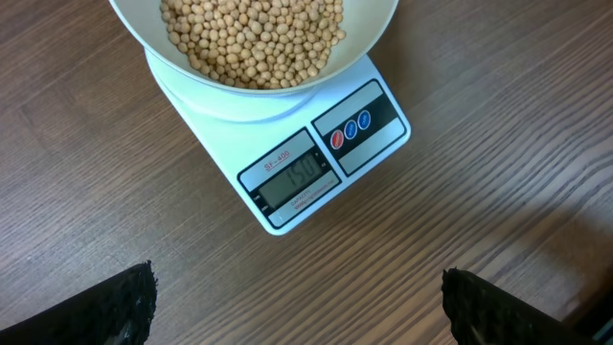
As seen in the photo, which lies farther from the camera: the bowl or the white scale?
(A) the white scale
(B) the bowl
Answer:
(A) the white scale
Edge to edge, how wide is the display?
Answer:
2 cm.
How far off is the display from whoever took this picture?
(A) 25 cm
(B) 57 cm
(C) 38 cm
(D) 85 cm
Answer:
(A) 25 cm
